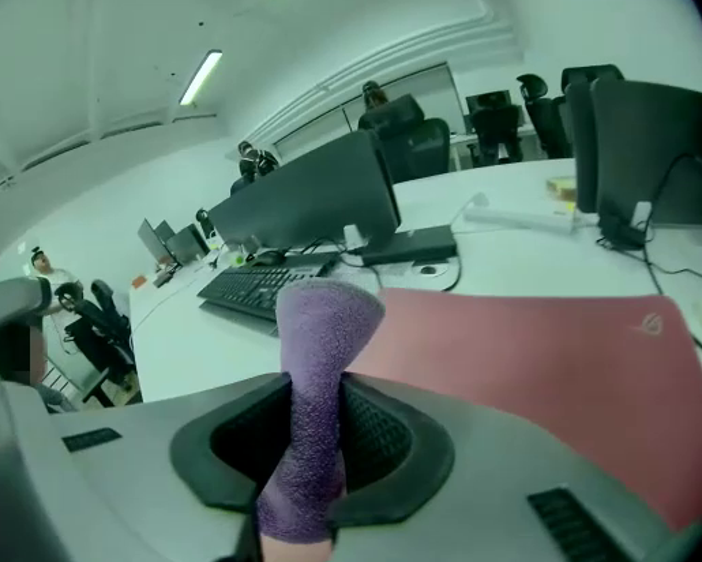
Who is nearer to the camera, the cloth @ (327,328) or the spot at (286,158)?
cloth @ (327,328)

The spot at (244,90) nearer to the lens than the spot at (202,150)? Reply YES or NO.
YES.

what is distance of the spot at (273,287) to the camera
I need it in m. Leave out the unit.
0.39

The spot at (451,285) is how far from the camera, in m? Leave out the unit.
0.30

